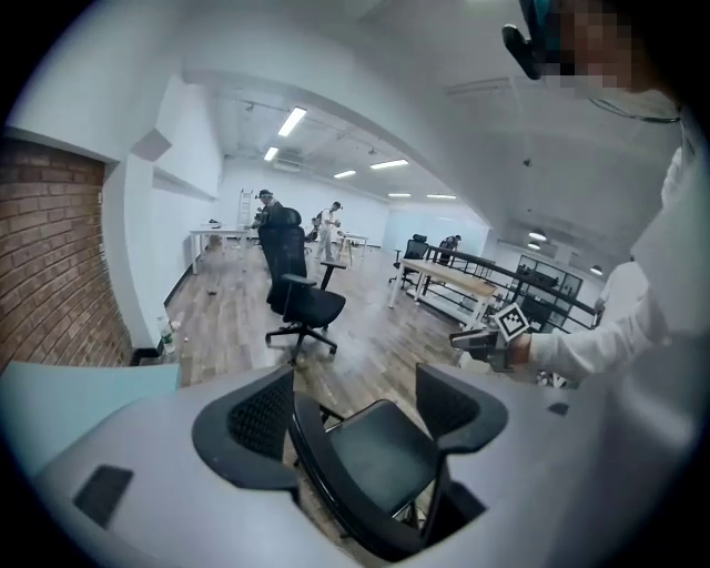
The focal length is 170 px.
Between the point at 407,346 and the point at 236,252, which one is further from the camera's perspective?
the point at 236,252

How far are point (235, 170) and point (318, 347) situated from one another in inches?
266.17

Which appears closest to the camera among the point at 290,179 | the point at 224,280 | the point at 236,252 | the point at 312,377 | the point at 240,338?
the point at 312,377

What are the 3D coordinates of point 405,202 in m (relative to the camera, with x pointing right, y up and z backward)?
(2.079, 3.299, -6.292)

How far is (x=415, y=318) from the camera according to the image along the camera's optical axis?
2375 mm

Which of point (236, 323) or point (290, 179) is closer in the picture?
point (236, 323)

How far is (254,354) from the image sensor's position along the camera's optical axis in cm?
123.4

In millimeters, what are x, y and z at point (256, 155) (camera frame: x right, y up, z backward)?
(-3365, 4394, -4456)

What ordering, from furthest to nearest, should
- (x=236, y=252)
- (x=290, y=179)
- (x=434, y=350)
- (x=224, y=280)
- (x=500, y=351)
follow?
(x=290, y=179)
(x=236, y=252)
(x=224, y=280)
(x=434, y=350)
(x=500, y=351)

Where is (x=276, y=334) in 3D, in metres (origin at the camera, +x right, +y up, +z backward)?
(-0.707, -0.469, -1.409)

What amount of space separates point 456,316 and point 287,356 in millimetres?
2506

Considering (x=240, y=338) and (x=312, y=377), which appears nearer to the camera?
(x=312, y=377)

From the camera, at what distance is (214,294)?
193.2 centimetres

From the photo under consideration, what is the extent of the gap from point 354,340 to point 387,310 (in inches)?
37.99

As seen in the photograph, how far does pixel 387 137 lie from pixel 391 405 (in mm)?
2388

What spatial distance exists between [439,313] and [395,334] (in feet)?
3.94

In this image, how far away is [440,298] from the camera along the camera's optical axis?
9.630 feet

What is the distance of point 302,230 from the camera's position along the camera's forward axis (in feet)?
4.94

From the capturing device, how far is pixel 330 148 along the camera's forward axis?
442.0 centimetres

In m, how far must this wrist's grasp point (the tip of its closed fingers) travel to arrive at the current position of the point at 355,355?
1.52

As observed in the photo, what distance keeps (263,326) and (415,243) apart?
347.4 centimetres

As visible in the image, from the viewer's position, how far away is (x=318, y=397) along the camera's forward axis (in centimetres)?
101.4

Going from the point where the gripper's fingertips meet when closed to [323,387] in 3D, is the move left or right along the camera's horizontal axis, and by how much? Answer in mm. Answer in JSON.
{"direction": "left", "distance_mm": 237}

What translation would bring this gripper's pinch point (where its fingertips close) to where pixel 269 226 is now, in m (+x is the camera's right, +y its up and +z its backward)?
(-0.654, 0.479, -1.041)

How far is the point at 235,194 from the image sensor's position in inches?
192.11

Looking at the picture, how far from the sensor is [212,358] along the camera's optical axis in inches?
41.28

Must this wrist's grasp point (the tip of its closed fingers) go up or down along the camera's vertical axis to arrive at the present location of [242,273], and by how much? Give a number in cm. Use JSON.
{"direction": "up", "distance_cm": 23.4}
